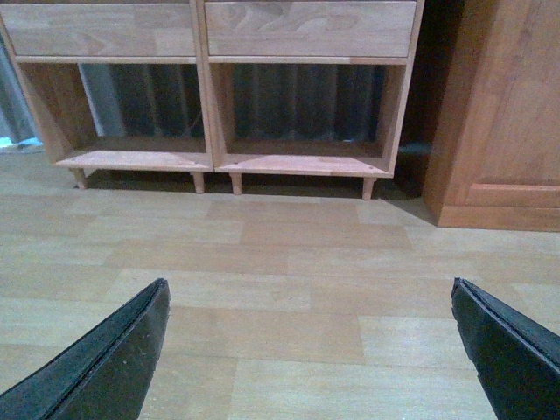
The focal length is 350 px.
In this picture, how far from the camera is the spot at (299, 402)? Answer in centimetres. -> The depth is 62.7cm.
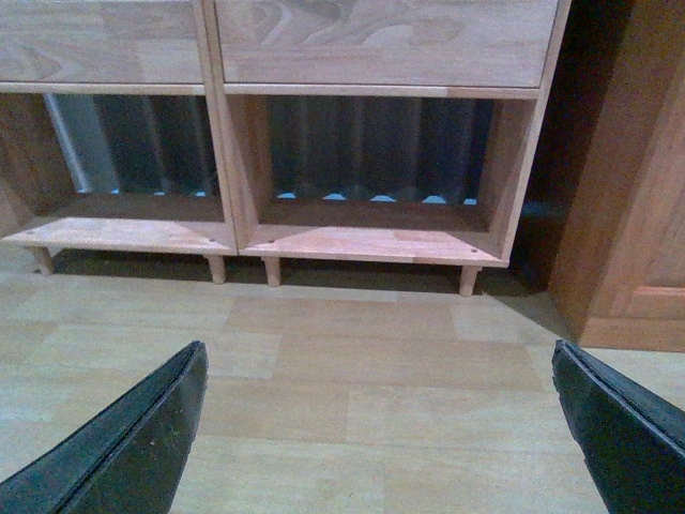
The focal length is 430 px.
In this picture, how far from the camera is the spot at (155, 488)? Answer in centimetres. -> The depth is 7.9cm.
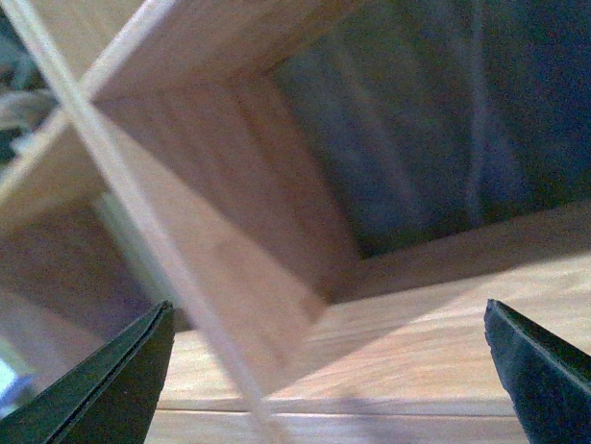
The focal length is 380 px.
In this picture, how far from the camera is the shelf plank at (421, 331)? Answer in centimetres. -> The depth is 39.7cm.
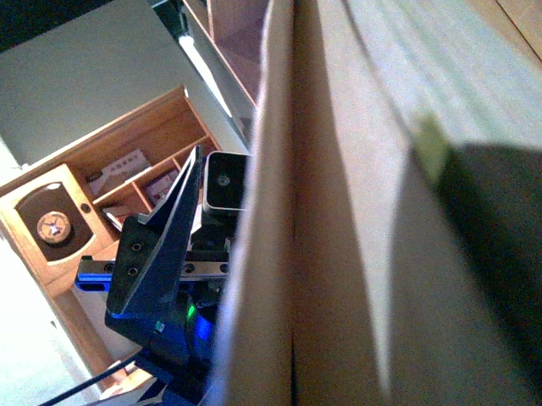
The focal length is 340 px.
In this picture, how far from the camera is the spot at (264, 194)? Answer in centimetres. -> The depth is 8.9cm.
